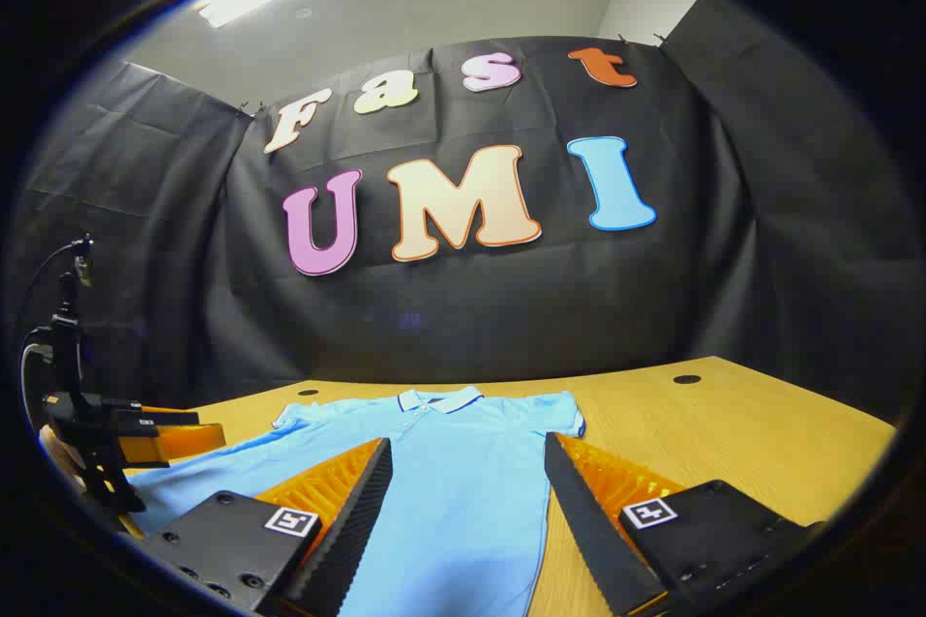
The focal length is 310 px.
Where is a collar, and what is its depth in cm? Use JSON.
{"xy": [455, 400], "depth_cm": 57.1}
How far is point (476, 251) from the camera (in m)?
0.722
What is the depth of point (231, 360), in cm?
82.7
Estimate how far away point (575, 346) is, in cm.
68.1
